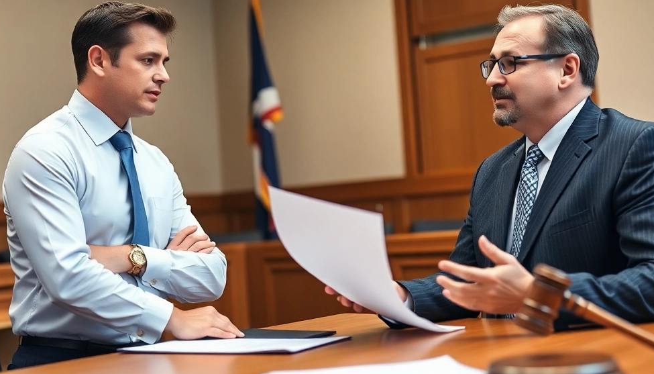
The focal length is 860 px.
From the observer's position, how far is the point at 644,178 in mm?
1840

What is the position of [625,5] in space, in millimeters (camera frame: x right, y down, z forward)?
(2122, -1288, 6132)

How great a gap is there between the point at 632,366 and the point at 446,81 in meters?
5.90

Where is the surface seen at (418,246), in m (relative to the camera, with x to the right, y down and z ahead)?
(0.51, 0.33, 4.86)

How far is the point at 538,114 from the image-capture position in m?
2.21

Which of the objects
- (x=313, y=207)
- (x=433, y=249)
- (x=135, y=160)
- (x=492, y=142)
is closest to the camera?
(x=313, y=207)

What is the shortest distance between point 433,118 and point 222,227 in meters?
2.42

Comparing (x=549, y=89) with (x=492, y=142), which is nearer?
(x=549, y=89)

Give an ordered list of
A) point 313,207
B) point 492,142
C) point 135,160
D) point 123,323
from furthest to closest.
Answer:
point 492,142 → point 135,160 → point 123,323 → point 313,207

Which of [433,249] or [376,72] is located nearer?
[433,249]

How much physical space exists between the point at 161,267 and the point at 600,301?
3.75 feet

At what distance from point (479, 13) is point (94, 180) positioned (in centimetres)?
501

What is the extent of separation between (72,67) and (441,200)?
10.5 feet

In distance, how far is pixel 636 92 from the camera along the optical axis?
611 cm

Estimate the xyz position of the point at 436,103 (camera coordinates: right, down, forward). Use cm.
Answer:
(89, -68, 703)

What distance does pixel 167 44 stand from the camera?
8.65 ft

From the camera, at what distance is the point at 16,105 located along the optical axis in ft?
21.9

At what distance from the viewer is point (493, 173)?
2.33 m

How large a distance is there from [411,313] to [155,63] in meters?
1.28

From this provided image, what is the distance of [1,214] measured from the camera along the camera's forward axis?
649 centimetres

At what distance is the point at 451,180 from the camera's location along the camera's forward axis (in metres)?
6.90

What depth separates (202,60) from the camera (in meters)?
8.13

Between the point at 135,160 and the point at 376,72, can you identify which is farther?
the point at 376,72
